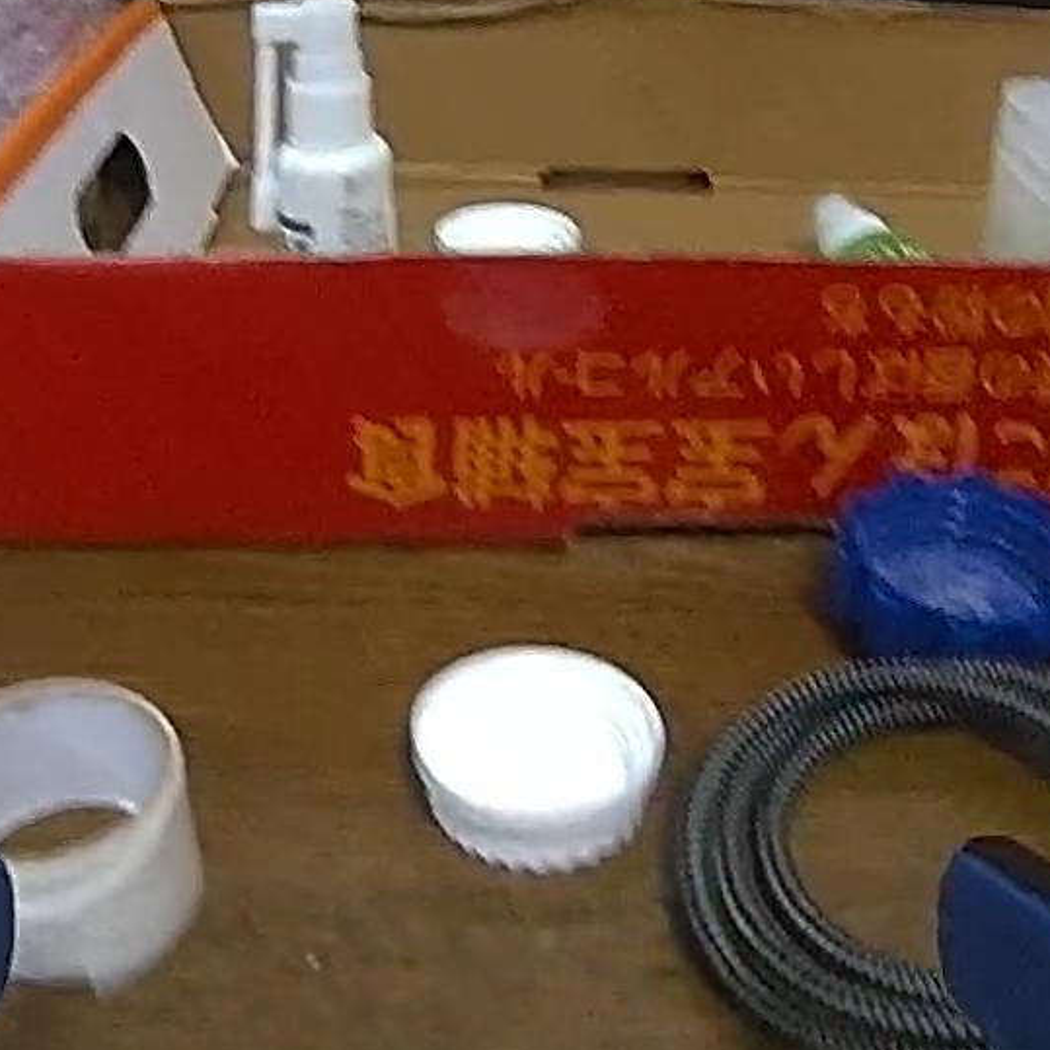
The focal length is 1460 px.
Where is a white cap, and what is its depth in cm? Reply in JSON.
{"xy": [538, 756], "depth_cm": 23.8}
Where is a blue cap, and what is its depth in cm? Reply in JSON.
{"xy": [961, 567], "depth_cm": 28.1}
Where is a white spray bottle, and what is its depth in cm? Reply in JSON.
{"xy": [318, 149], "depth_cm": 34.8}
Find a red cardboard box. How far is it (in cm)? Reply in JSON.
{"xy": [665, 402], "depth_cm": 29.2}
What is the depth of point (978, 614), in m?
0.269
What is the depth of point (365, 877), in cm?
23.5
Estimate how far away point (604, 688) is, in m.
0.252
